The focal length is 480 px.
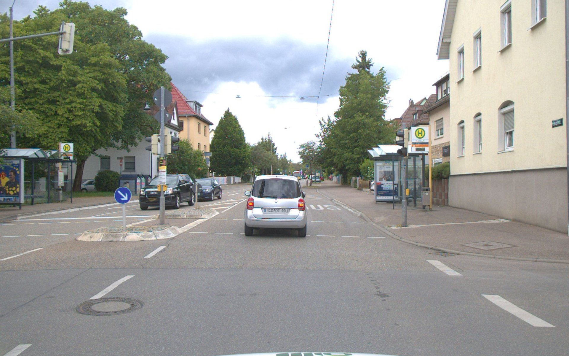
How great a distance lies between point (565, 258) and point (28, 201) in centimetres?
2597

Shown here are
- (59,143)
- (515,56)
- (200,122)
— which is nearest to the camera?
(515,56)

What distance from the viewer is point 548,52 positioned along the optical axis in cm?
1283

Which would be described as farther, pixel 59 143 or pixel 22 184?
pixel 59 143

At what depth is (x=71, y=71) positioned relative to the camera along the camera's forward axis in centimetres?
3200

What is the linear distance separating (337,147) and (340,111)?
4.33 metres

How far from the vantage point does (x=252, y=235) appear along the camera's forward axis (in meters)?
12.2

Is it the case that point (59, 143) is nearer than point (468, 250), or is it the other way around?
point (468, 250)

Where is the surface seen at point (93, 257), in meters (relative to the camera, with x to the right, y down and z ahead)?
(-3.74, 1.50, 9.15)

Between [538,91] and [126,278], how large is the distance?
1192 cm

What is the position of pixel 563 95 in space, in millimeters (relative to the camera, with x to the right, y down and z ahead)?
(6941, -1915, 12125)

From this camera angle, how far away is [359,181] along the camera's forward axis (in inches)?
1983

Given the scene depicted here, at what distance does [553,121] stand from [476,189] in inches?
249

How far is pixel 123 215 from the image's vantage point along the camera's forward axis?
20.2 m

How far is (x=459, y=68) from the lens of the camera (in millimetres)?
20982

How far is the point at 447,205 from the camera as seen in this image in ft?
74.8

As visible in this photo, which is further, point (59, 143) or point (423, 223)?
point (59, 143)

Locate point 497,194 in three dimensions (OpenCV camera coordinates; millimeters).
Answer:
(7166, 638, 16442)

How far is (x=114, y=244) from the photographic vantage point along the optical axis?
36.4ft

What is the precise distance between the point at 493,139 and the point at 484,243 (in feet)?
22.6

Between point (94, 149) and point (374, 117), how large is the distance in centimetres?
3550

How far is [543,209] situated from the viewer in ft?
43.2

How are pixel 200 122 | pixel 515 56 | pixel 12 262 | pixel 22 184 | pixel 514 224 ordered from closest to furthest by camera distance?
pixel 12 262 < pixel 514 224 < pixel 515 56 < pixel 22 184 < pixel 200 122
